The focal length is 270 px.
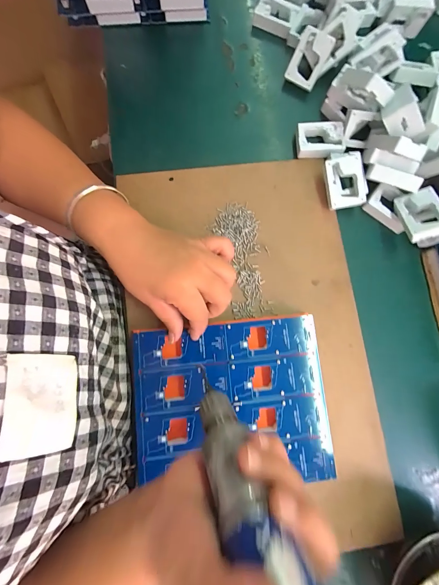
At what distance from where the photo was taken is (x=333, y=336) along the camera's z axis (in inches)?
12.19

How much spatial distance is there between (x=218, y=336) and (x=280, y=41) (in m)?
0.415

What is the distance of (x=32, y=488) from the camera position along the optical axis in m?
0.161

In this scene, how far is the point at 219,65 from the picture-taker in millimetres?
364

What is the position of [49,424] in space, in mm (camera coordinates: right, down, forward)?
(-103, 79, 170)

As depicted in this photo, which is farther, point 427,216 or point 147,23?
point 147,23

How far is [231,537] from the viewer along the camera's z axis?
14.1 cm

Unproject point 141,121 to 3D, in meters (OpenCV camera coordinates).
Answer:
(-0.104, -0.230, 0.354)

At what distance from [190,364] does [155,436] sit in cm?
7.6

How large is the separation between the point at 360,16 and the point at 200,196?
305mm

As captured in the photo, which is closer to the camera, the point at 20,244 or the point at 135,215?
the point at 20,244

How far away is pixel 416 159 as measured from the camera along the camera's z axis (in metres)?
0.293

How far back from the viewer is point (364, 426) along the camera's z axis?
29.3cm

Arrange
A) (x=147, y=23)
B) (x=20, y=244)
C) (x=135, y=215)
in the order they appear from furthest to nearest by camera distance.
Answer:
1. (x=147, y=23)
2. (x=135, y=215)
3. (x=20, y=244)

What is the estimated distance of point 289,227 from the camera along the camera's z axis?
324mm

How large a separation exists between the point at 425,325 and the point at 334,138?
254 mm

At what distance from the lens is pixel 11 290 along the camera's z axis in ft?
0.560

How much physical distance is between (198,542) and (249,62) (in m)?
0.489

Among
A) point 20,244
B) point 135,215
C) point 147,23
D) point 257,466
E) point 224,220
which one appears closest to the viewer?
point 257,466

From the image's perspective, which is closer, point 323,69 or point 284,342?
point 284,342

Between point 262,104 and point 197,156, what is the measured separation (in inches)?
4.26

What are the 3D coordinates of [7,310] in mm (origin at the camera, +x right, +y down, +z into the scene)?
(-129, 10, 169)

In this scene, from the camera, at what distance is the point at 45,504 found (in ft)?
0.541
